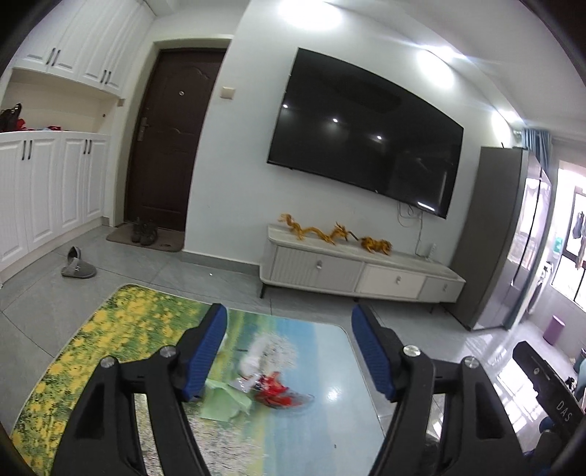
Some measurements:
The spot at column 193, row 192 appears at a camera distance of 1.44 m.
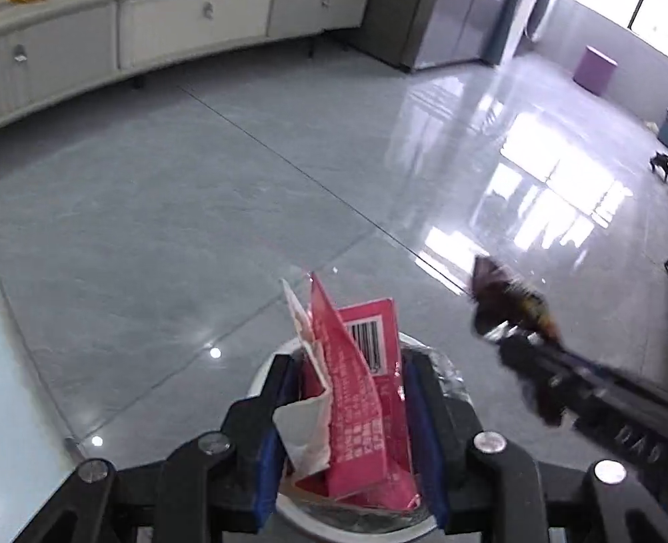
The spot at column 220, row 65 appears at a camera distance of 1.44 m.
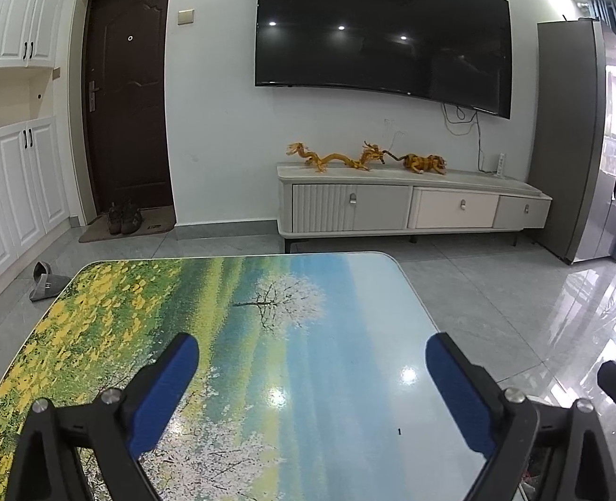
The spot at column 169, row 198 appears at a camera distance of 2.06 m.
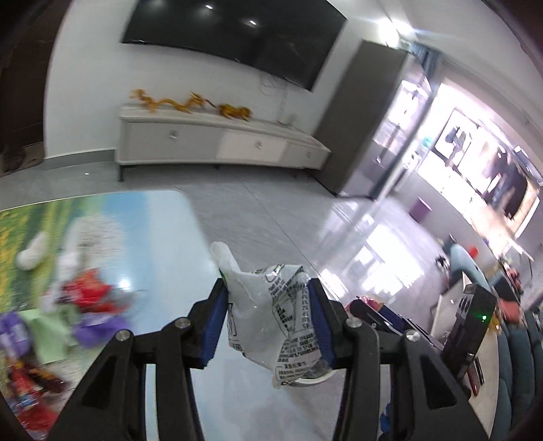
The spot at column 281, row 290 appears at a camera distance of 0.11 m.
